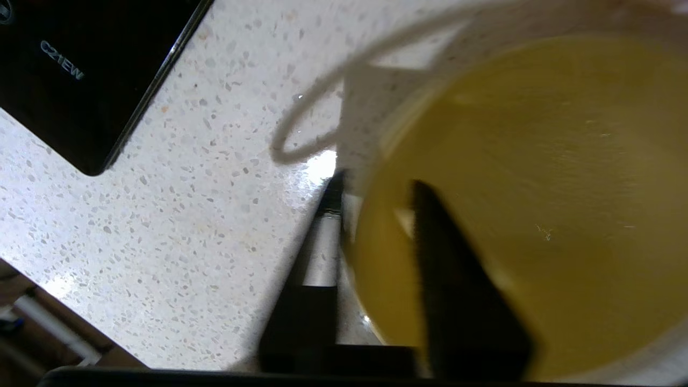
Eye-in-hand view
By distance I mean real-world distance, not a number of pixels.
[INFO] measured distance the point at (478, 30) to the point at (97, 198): 206 mm
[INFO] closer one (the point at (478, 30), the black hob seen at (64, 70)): the point at (478, 30)
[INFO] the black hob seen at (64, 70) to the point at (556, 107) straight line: 210 mm
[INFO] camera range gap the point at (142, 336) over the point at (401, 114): 77 mm
